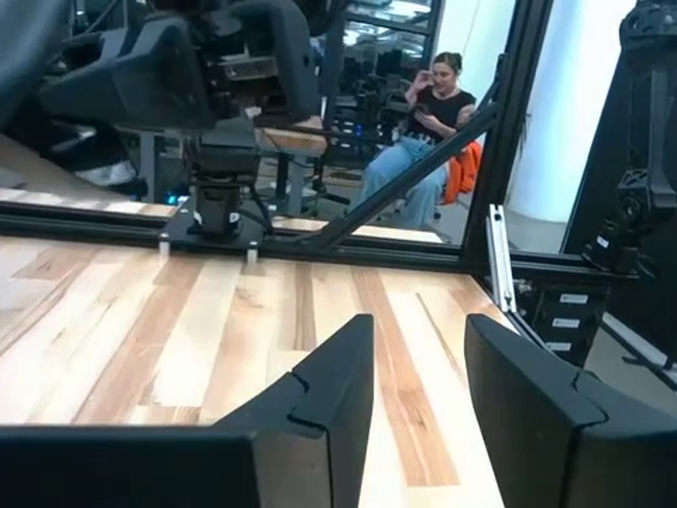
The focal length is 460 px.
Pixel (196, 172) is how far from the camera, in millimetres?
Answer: The camera is 576 millimetres from pixel (196, 172).
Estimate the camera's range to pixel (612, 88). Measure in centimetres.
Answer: Roughly 233.6 centimetres from the viewpoint.
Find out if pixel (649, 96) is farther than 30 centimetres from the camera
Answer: yes
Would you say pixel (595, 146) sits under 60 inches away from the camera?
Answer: no
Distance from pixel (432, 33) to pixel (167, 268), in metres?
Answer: They're about 3.449 metres apart.
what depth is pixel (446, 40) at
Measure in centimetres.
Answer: The depth is 343.4 centimetres.
